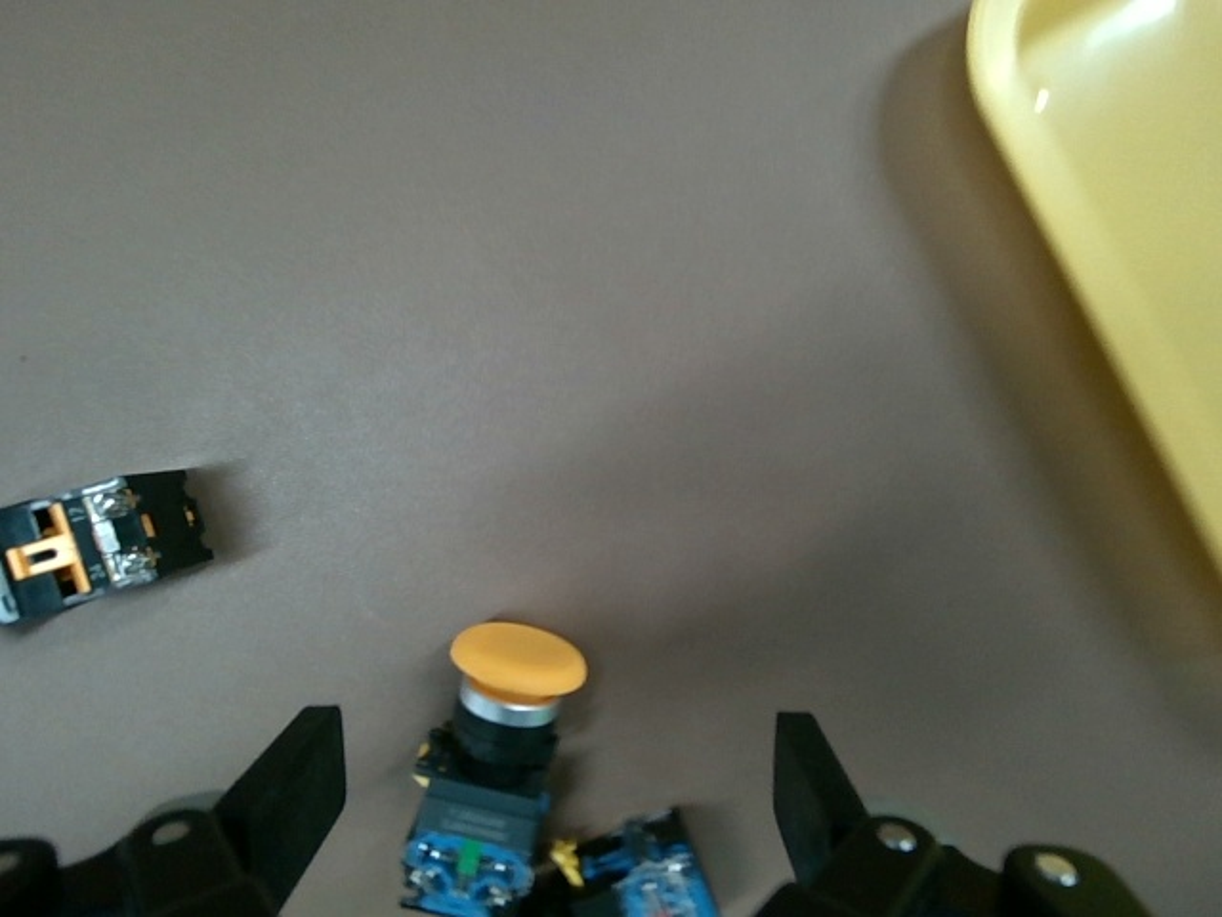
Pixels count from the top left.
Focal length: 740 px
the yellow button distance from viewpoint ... 20 cm
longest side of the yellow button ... 4 cm
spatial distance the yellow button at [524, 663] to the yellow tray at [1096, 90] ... 25 cm
